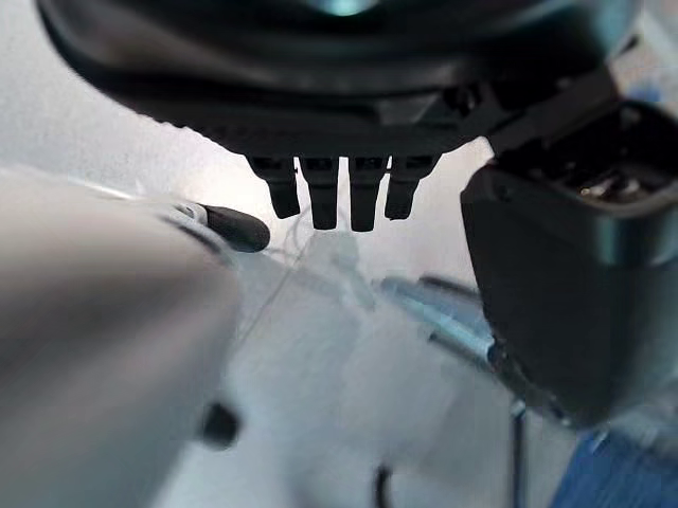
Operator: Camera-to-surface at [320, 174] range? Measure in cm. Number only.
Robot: 13.2
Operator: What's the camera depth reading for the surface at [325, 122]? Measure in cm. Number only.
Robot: 6.1
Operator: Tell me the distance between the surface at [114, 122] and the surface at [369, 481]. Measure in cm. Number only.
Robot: 76.6
